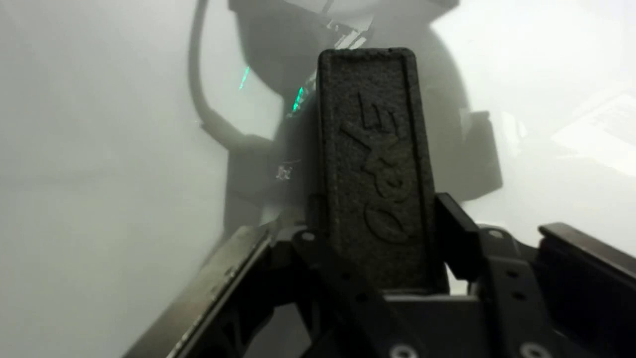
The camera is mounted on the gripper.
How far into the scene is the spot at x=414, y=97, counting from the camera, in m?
0.17 m

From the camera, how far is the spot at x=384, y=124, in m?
0.16 m

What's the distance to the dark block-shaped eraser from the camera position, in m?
0.16 m

